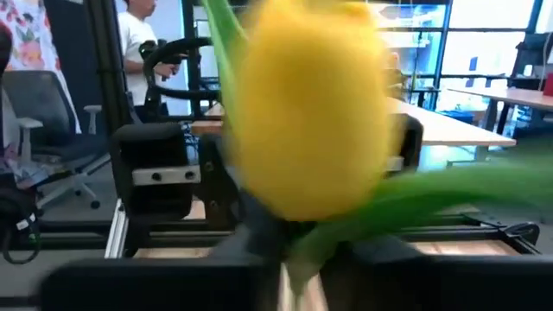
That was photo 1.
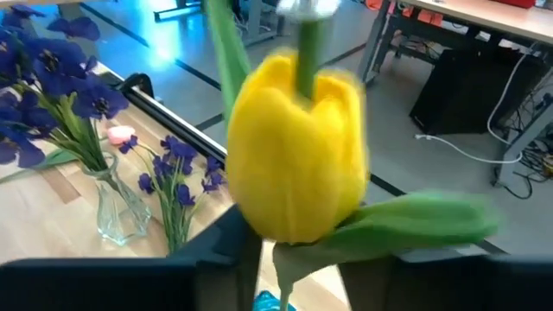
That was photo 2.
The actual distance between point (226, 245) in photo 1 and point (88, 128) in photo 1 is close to 3.368 m.
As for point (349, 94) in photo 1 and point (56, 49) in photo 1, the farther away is point (56, 49) in photo 1.
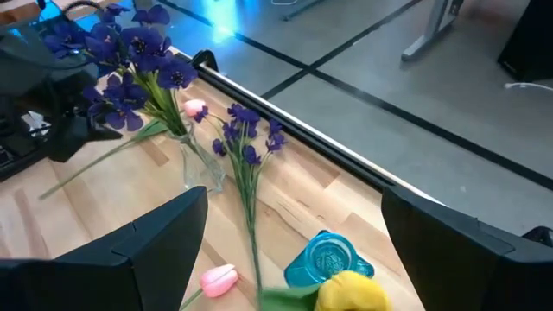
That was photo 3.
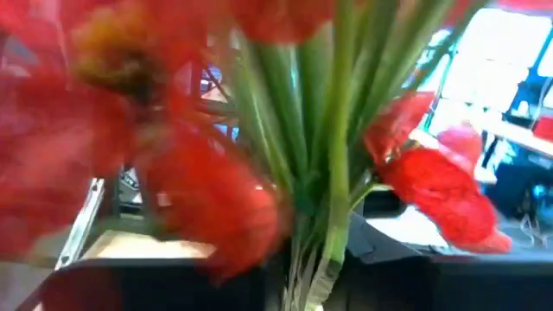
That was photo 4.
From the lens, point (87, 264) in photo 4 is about 0.038 m away.
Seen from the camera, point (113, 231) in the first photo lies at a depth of 0.483 m.
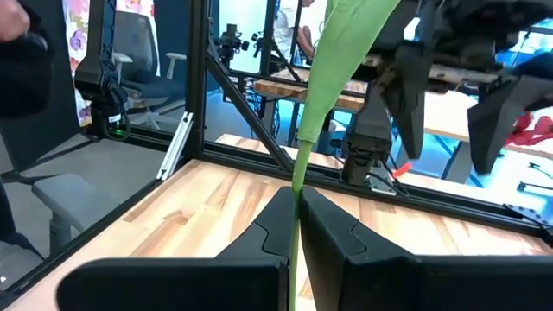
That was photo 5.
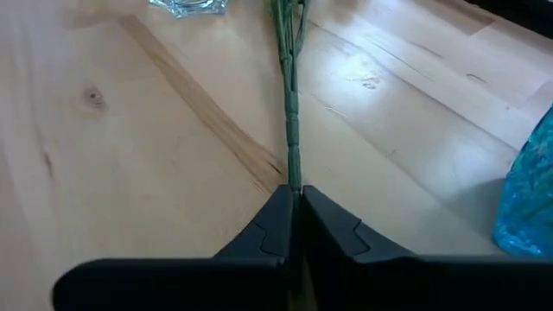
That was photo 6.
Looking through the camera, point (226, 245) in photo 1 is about 0.063 m away.
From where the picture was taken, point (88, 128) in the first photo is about 2.835 m away.
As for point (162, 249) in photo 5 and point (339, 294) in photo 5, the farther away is point (162, 249) in photo 5.
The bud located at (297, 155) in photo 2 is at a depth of 0.063 m.
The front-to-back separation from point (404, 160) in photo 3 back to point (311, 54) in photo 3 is 0.703 m.
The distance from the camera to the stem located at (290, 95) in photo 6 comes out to 0.142 m.
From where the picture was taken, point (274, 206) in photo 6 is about 0.086 m away.
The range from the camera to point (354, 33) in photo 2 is 3.245 m.
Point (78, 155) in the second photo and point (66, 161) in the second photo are 0.253 m apart.
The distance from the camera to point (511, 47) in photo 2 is 1.718 m.
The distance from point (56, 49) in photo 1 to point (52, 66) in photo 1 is 0.182 m.
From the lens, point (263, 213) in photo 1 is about 0.079 m away.
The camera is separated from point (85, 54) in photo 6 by 0.152 m.
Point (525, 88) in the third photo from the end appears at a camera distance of 2.892 m.
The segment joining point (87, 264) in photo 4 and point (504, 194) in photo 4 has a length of 3.600 m.
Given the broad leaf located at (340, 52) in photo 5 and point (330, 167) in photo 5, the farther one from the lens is point (330, 167) in photo 5.
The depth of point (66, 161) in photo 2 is 0.455 m.
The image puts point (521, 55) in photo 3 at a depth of 1.694 m.
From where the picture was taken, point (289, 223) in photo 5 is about 0.075 m away.
